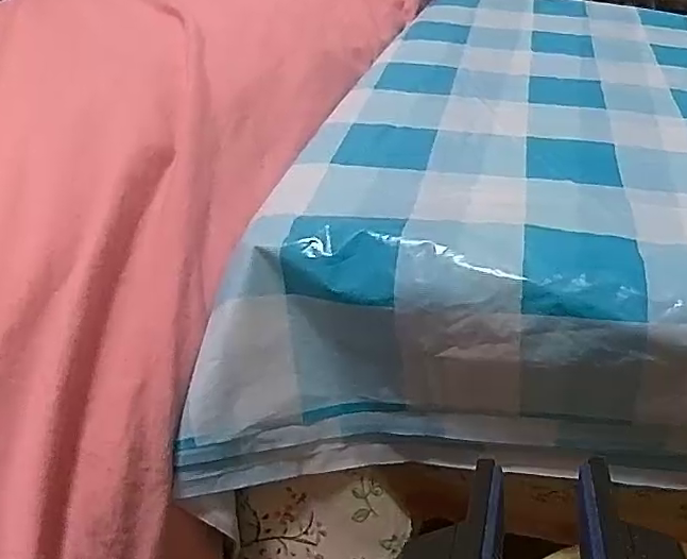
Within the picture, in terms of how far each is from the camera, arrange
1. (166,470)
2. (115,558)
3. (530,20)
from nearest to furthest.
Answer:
(115,558)
(166,470)
(530,20)

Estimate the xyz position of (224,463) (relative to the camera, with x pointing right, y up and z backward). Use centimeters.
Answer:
(-5.6, -8.0, -28.3)

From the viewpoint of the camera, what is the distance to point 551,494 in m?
0.372

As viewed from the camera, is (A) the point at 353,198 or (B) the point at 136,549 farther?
(A) the point at 353,198

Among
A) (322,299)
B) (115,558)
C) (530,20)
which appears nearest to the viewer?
(115,558)

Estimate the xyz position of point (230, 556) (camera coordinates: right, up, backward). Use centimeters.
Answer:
(-6.3, -13.5, -30.8)

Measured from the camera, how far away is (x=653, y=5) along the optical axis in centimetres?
146.9

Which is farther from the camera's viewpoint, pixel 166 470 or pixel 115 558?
pixel 166 470

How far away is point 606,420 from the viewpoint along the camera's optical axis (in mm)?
283

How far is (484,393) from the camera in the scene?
29.5cm

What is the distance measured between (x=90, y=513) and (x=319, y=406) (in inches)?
4.89

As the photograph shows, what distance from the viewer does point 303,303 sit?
1.006 feet

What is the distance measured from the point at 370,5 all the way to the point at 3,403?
46.4 cm

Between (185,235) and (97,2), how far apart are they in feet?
1.334

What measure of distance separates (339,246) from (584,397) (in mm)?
132

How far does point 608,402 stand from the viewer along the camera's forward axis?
0.277 m

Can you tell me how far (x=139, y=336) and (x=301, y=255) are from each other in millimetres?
82

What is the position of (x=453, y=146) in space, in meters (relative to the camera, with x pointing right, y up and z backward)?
(0.063, 0.079, -0.379)

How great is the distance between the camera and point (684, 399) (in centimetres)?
26.2

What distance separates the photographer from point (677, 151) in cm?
36.0

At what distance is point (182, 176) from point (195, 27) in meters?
0.175

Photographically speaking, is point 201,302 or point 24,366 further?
point 201,302

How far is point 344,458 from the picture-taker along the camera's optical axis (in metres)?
0.320
